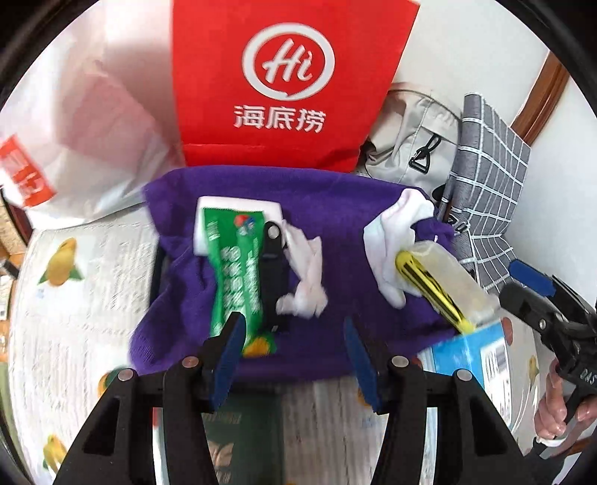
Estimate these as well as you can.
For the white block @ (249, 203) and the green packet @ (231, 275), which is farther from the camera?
The white block is more distant.
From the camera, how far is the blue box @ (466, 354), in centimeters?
Depth: 15.8 cm.
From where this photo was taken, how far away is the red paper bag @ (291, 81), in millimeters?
Around 173 mm.
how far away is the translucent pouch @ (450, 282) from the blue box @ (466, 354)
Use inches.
Around 2.9 in, point to point.
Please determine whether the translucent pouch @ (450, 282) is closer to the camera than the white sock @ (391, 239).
yep
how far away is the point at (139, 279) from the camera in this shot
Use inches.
7.4 in or so.
